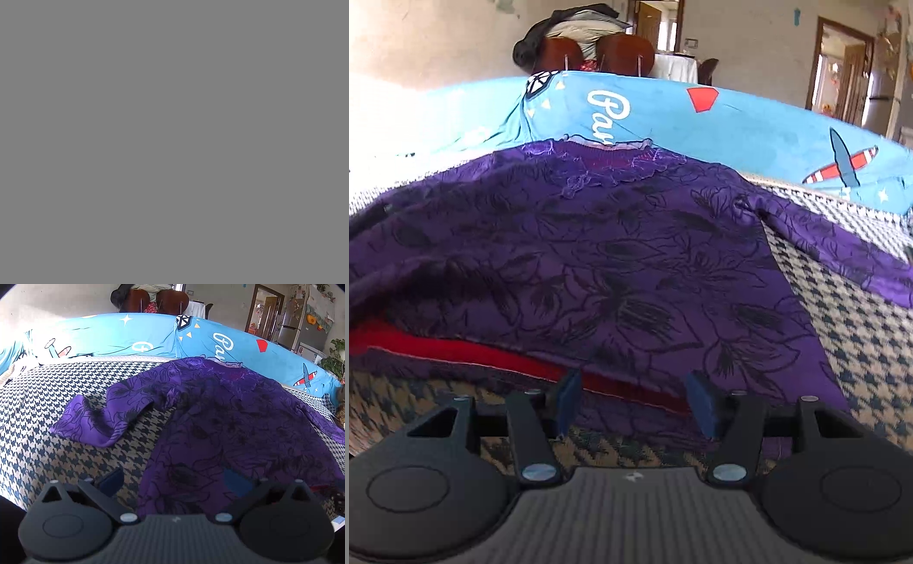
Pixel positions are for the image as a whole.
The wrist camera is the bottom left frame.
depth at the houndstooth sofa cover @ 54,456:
0.20 m
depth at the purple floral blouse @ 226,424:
0.32 m
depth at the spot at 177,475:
0.21 m
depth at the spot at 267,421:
0.35 m
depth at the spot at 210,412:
0.33 m
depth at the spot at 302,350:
1.49 m
